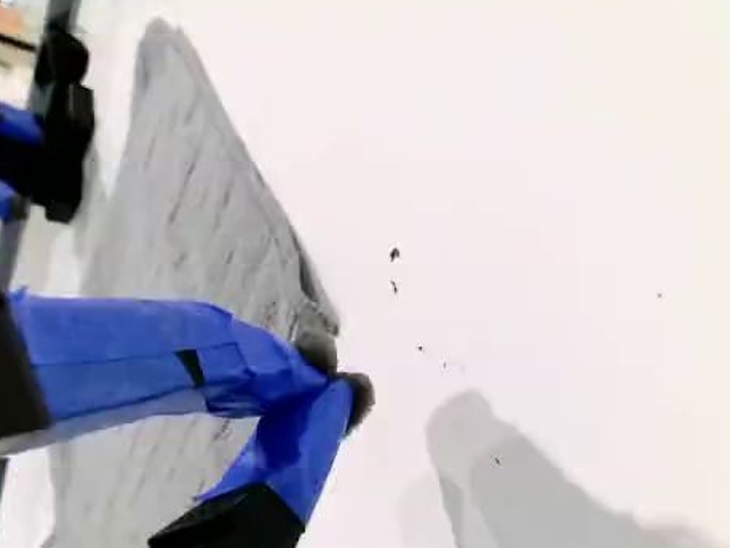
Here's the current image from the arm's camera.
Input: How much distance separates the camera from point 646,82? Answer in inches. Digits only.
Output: 4.9
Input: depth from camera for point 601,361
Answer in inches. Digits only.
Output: 4.8
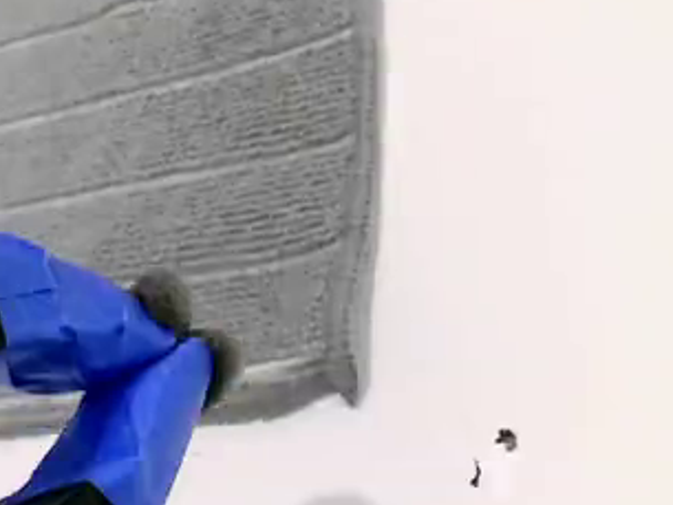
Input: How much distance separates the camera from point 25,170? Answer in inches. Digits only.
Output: 10.1
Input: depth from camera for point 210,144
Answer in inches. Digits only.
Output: 9.1
